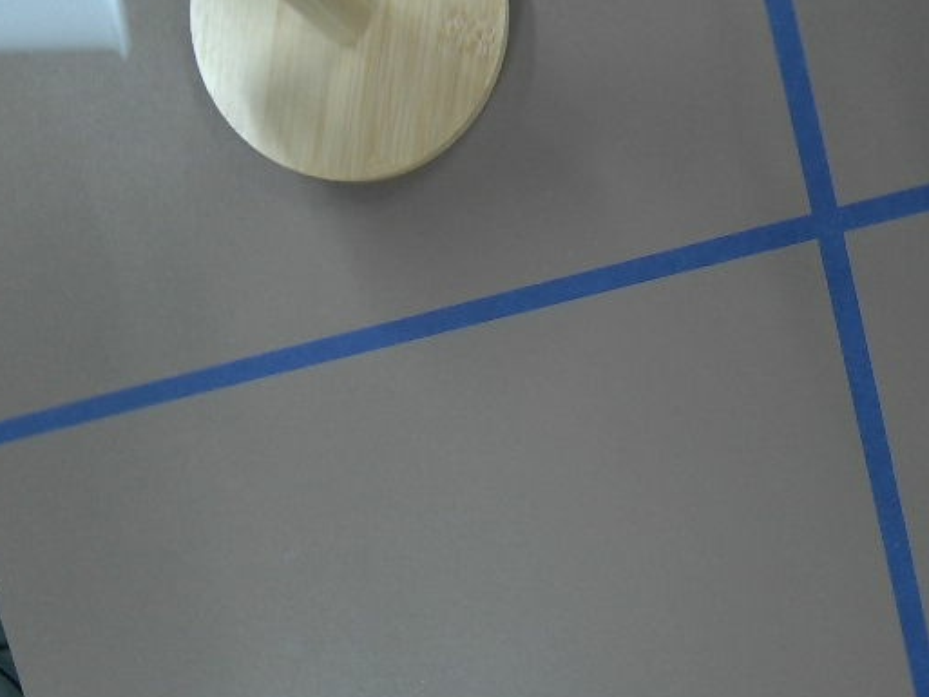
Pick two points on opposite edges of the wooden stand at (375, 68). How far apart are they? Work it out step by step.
Actual size ≈ 12.1 cm
Opposite edges: (200, 68), (498, 68)
Size in pixels = 498 − 200 = 298 px
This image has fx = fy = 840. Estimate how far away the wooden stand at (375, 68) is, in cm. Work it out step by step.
Distance from the camera = focal length × actual size ÷ size in pixels = 840 × 12.1 ÷ 298 = 34.1 cm
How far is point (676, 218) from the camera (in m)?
0.337
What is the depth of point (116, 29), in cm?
22.4
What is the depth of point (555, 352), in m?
0.348
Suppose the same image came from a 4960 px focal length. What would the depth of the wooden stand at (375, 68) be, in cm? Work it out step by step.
Distance from the camera = focal length × actual size ÷ size in pixels = 4960 × 12.1 ÷ 298 = 201.4 cm
